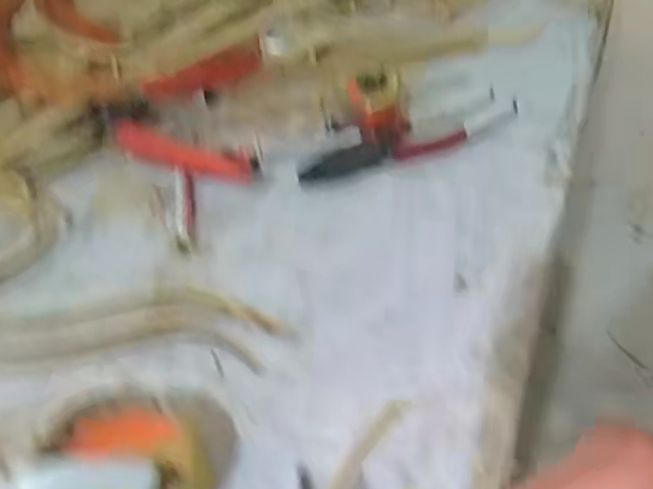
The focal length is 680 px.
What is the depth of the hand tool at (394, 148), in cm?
51.9
